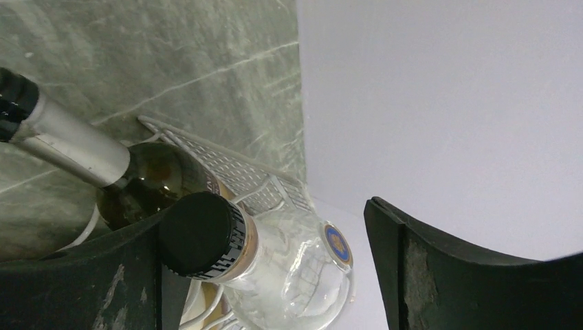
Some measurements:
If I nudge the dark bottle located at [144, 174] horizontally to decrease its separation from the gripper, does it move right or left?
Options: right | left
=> right
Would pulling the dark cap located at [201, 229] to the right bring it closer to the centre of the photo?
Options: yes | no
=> yes
